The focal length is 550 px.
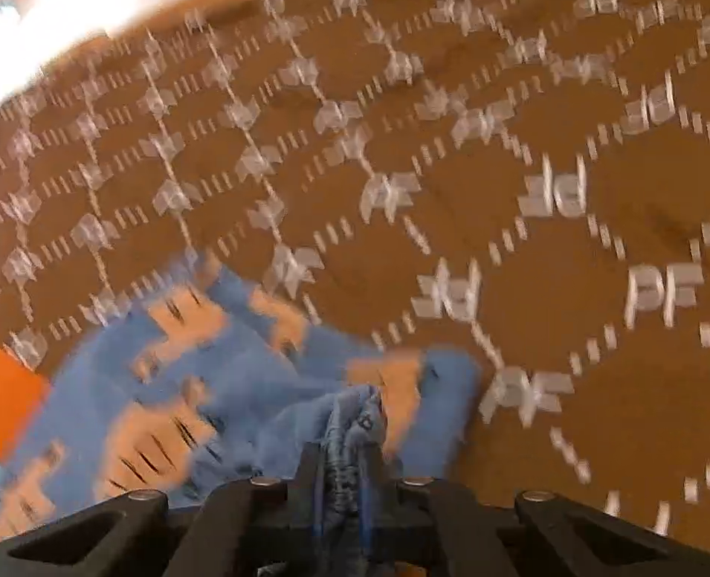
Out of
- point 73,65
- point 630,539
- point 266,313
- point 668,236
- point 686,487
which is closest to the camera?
point 630,539

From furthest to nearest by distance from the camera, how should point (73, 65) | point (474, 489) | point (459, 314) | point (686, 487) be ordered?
point (73, 65)
point (459, 314)
point (474, 489)
point (686, 487)

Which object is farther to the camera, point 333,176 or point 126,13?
point 126,13

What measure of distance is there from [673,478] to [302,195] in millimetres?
281

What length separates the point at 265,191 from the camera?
404mm

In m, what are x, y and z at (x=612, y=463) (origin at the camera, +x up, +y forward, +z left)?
(-0.056, 0.163, -0.085)

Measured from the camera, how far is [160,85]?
20.41 inches

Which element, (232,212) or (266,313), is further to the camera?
(232,212)

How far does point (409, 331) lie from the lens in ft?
0.865

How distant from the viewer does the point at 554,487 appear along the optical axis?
0.167m

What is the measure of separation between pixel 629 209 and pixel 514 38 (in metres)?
0.210

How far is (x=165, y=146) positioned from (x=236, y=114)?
0.068 meters

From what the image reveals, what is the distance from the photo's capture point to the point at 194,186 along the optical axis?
1.408ft

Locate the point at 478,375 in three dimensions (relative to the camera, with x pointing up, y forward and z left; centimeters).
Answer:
(-3.3, 21.3, -4.8)

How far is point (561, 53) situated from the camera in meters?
0.325

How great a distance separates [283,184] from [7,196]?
27.3 centimetres

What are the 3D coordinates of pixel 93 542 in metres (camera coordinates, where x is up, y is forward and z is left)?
(-0.037, 0.070, 0.039)

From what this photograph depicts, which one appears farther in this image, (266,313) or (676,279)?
(266,313)

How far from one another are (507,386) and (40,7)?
2.999ft

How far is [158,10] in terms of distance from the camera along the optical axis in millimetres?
607

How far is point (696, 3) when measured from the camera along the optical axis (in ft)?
0.829

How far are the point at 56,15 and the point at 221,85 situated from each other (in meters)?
0.487

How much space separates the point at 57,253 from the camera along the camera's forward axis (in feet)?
1.320
